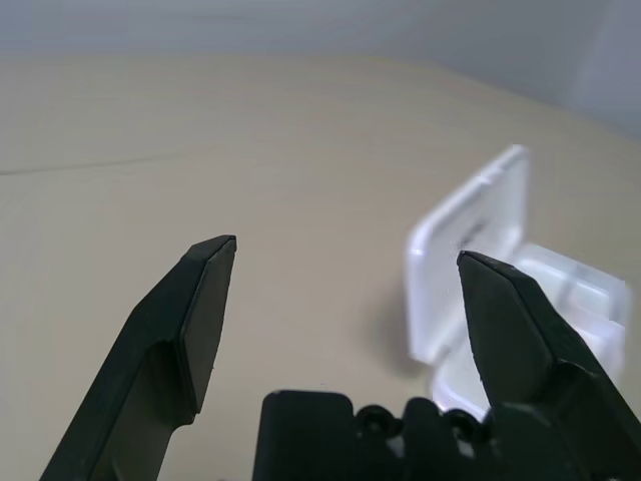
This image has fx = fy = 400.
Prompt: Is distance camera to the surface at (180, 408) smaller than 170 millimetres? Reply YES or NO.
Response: YES.

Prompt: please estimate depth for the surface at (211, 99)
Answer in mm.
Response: 629 millimetres.

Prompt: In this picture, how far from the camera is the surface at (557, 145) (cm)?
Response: 55.3 centimetres.

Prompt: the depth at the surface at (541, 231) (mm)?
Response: 367 millimetres.

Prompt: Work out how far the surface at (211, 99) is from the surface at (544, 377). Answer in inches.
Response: 25.4 inches.

